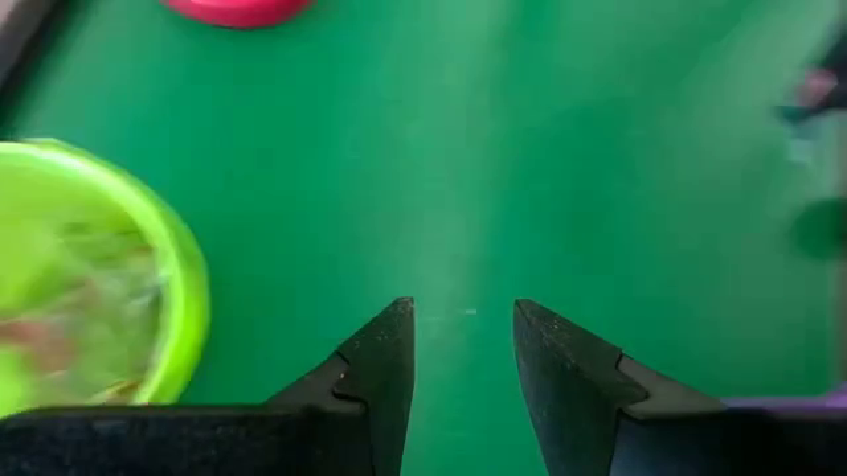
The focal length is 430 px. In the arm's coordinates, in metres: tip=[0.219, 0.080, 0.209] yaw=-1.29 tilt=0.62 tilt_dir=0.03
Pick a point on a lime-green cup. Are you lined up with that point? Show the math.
Lime-green cup: pixel (60, 184)
Spot straight below the gripper: (391, 339)
Gap right in the image: about -0.175 m
Gap up in the image: about 0.072 m
Image right, in the arm's axes = (cos(yaw), sin(yaw)) = (cos(-1.29), sin(-1.29)) = (0.277, -0.961)
Image up, in the arm's axes = (-sin(yaw), cos(yaw)) = (0.961, 0.277)
Move = gap right * image right + gap up * image up = -0.175 * (0.277, -0.961) + 0.072 * (0.961, 0.277) = (0.021, 0.188) m
New position = tip + move = (0.219, 0.080) + (0.021, 0.188) = (0.240, 0.268) m
Length of the move = sqrt(0.021^2 + 0.188^2) = 0.189 m
Lined up (within 0.02 m)? 0.189 >= 0.02, so no
